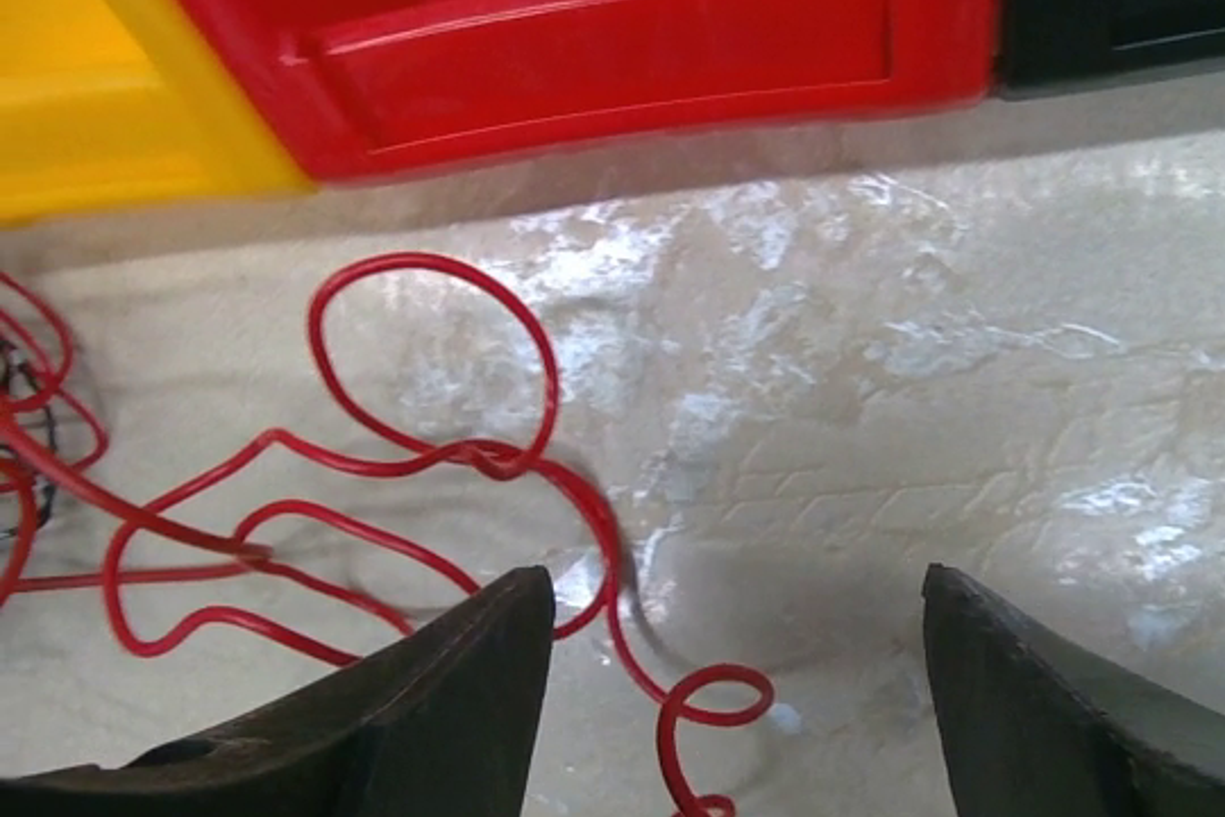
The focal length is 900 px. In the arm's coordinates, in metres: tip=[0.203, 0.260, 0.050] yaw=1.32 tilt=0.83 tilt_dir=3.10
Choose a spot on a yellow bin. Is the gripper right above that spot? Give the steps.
Yellow bin: pixel (123, 114)
Where the gripper would land: (777, 554)
Gap right in the picture ~ -0.106 m
Gap up in the picture ~ 0.081 m
Picture right, in the arm's axes = (cos(yaw), sin(yaw)) = (cos(1.32), sin(1.32)) = (0.248, 0.969)
Picture up, in the arm's axes = (-sin(yaw), cos(yaw)) = (-0.969, 0.248)
Move = gap right * picture right + gap up * picture up = -0.106 * (0.248, 0.969) + 0.081 * (-0.969, 0.248) = (-0.105, -0.083) m
Target = tip + move = (0.203, 0.260) + (-0.105, -0.083) = (0.098, 0.177) m
Distance to move = sqrt((-0.105)**2 + (-0.083)**2) = 0.134 m
Lined up (within 0.02 m)? 0.134 >= 0.02, so no
